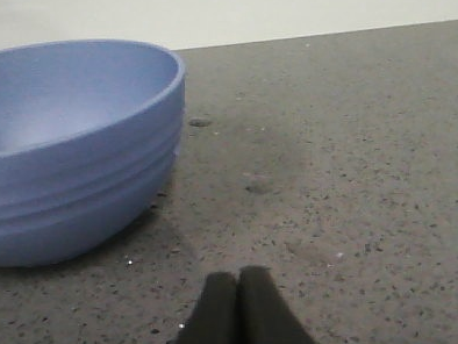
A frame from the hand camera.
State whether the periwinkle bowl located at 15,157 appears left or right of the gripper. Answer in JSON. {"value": "left"}
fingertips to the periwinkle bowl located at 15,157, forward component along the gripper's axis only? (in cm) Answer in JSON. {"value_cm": 7.9}
